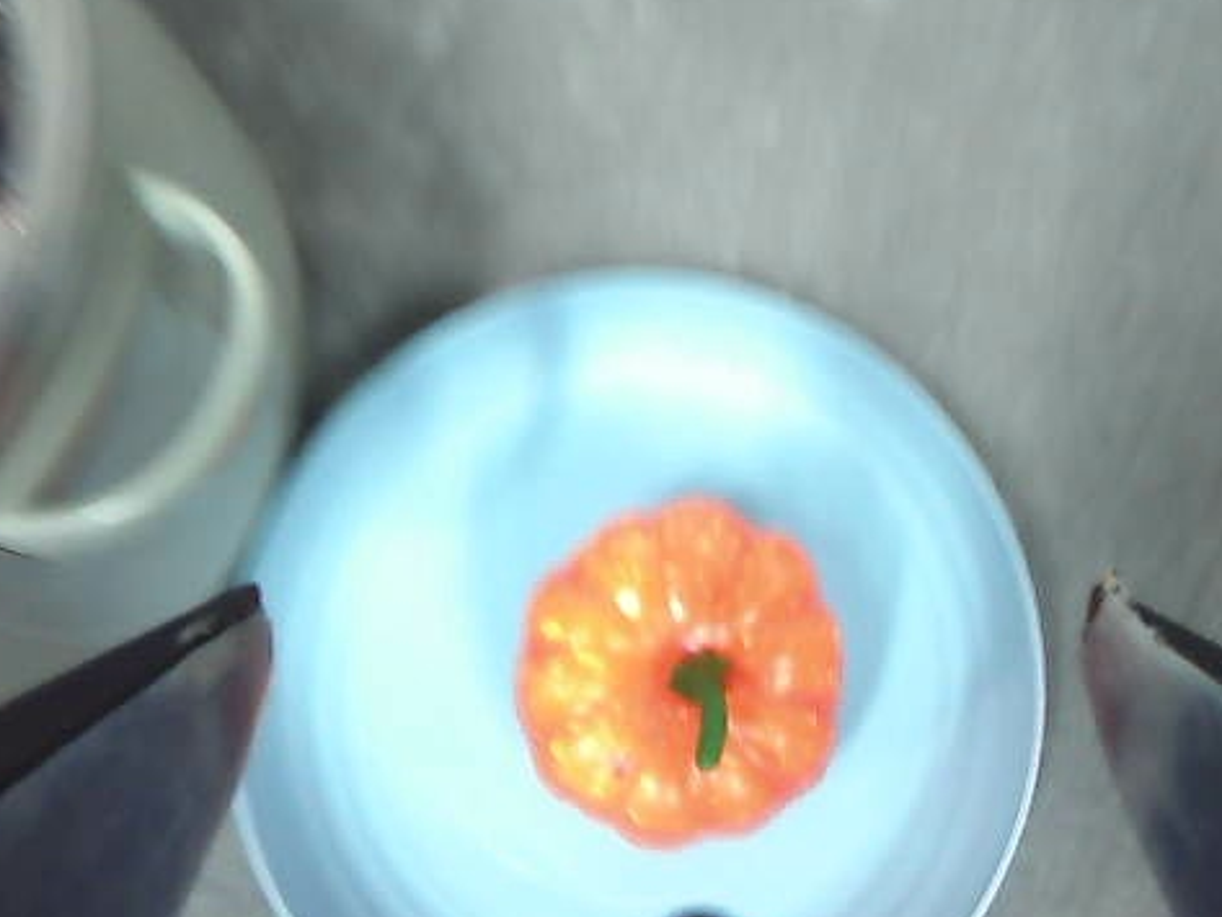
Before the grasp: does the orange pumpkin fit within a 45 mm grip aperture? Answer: No
